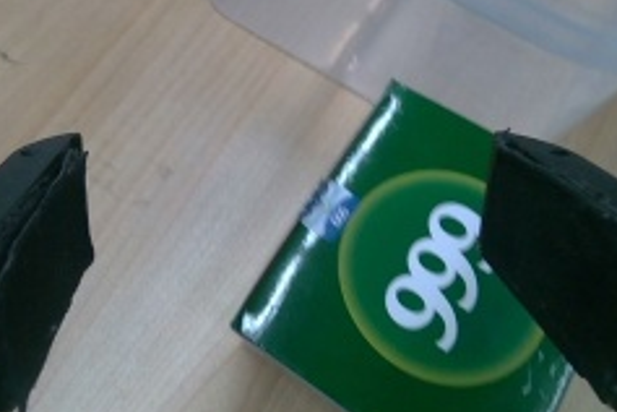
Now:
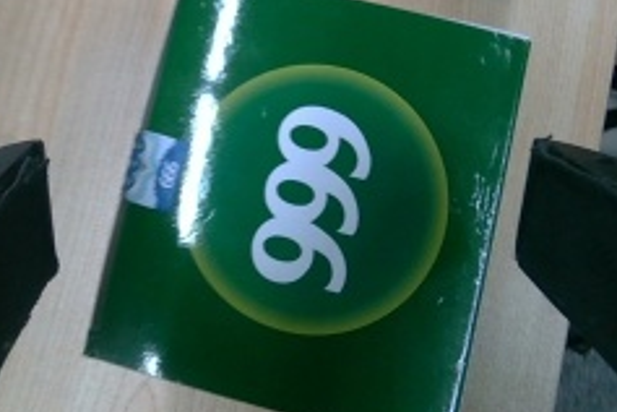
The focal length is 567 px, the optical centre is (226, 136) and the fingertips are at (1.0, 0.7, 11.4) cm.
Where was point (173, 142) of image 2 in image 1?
[348, 194]
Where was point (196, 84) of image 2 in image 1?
[377, 160]
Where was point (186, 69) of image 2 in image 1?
[372, 146]
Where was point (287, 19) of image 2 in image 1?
[456, 139]
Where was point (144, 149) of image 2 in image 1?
[326, 193]
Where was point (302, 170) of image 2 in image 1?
[441, 248]
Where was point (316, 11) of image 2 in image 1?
[477, 141]
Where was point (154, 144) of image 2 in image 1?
[334, 191]
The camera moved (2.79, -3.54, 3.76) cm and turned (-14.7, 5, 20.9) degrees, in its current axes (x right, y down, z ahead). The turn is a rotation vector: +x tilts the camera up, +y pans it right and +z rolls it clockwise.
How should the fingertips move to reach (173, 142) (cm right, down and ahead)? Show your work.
In image 1: (348, 194)
Lens distortion: small
With the camera's turn undone = (348, 194) rotated by (14.7, -5, -20.9) degrees = (286, 12)
Disparity in y = 12 - 142 = -130 px
Pixels from centre = 12 - 136 = -124 px
Depth = (focal length * move down - pixels from centre * move ahead) / disparity = (567 * (-3.54) - (-124) * 3.76) / (-130) = (-2007.18 - (-466.24)) / (-130) = -1540.94 / (-130) = 11.9 cm
Right of the camera = (x - centre x) * depth / focal length = (173 - 226) * 11.9 / 567 = -1.1 cm
Down from the camera = (y - centre y) * depth / focal length = (142 - 136) * 11.9 / 567 = 0.1 cm
Offset = (right, down, depth) - fingertips = (-1.1, 0.1, 11.9) - (1.0, 0.7, 11.4) = (-2.1, -0.6, 0.5) cm
Between the fingers? maybe
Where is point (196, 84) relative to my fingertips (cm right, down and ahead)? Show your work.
In image 1: (377, 160)
Lens distortion: small
With the camera's turn undone = (377, 160) rotated by (14.7, -5, -20.9) degrees = (302, -31)
Disparity in y = -31 - 84 = -115 px
Pixels from centre = -31 - 136 = -167 px
Depth = (focal length * move down - pixels from centre * move ahead) / disparity = (567 * (-3.54) - (-167) * 3.76) / (-115) = (-2007.18 - (-627.92)) / (-115) = -1379.26 / (-115) = 12.0 cm
Right of the camera = (x - centre x) * depth / focal length = (196 - 226) * 12.0 / 567 = -0.6 cm
Down from the camera = (y - centre y) * depth / focal length = (84 - 136) * 12.0 / 567 = -1.1 cm
Offset = (right, down, depth) - fingertips = (-0.6, -1.1, 12.0) - (1.0, 0.7, 11.4) = (-1.6, -1.8, 0.6) cm
Between the fingers? maybe
